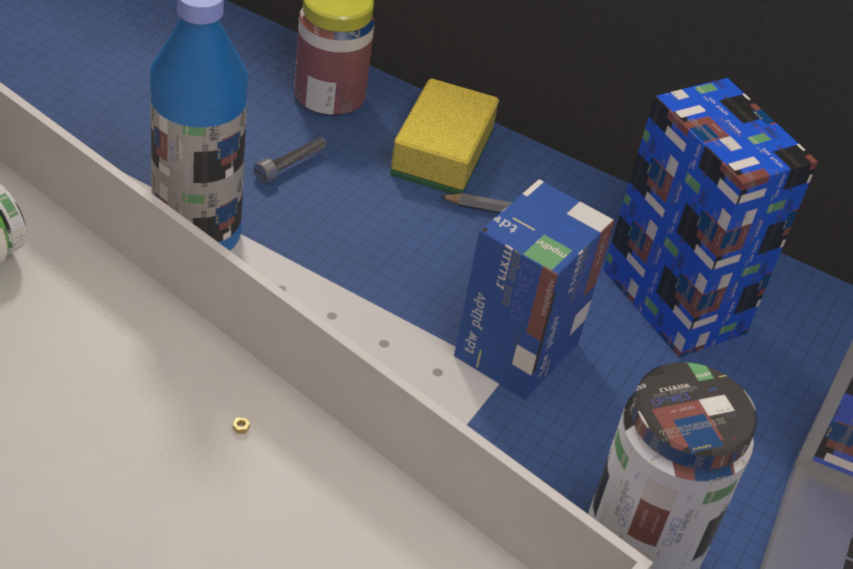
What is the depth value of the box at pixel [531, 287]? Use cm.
90.1
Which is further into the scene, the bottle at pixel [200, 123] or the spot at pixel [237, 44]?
spot at pixel [237, 44]
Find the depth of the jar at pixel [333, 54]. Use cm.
111.8
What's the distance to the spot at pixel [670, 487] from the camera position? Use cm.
77.3
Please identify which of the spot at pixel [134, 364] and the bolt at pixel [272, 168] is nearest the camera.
spot at pixel [134, 364]
